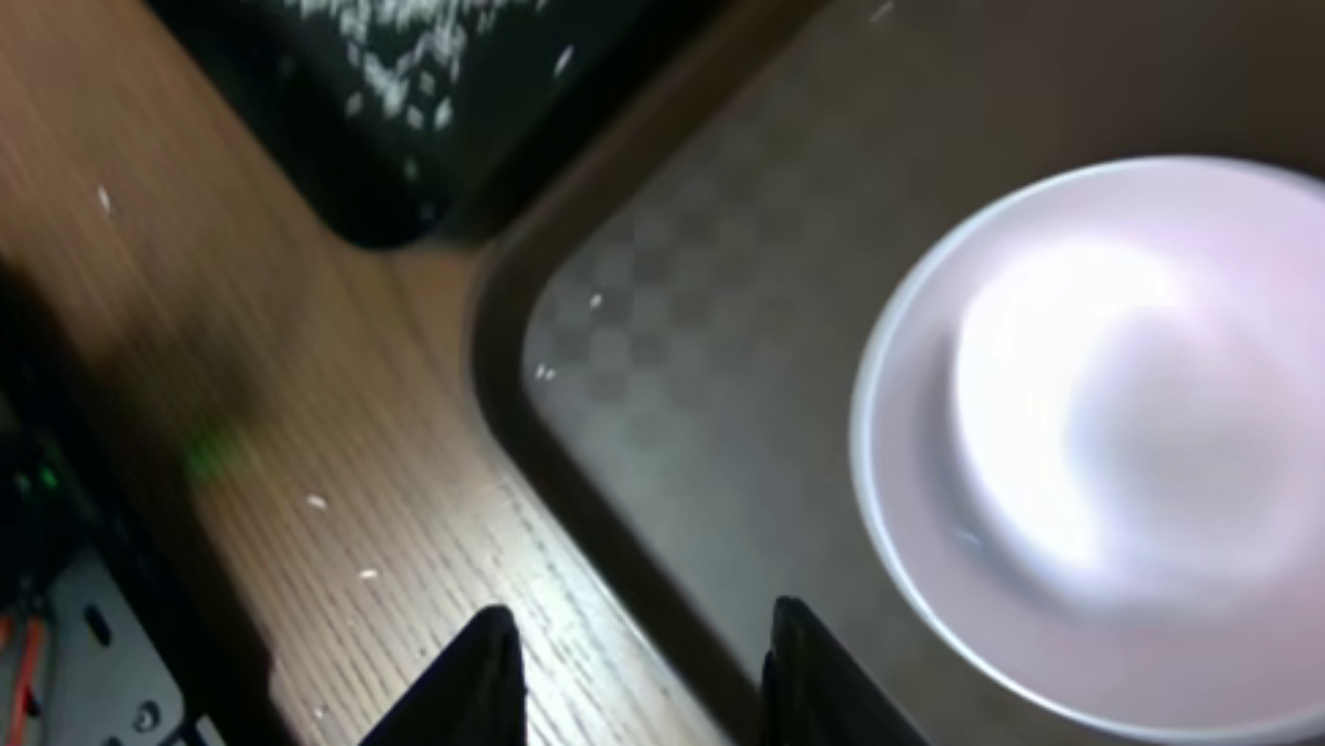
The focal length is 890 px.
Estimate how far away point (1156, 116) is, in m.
0.228
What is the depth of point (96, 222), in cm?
33.9
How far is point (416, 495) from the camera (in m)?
0.288
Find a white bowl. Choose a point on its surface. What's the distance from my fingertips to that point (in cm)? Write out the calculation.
Where the fingertips would meet: pixel (623, 682), depth ≈ 9.5 cm
White bowl: pixel (1184, 392), depth ≈ 21.1 cm
Forward = object depth − fingertip depth = 21.1 − 9.5 = 11.6 cm
Right of the fingertips ≈ 13.4 cm
Down from the fingertips ≈ -2.6 cm
Straight-line distance = √(forward² + right² + down²) = √(11.6² + 13.4² + (-2.6)²) = 17.9 cm
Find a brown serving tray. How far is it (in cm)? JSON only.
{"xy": [1099, 20], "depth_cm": 23.4}
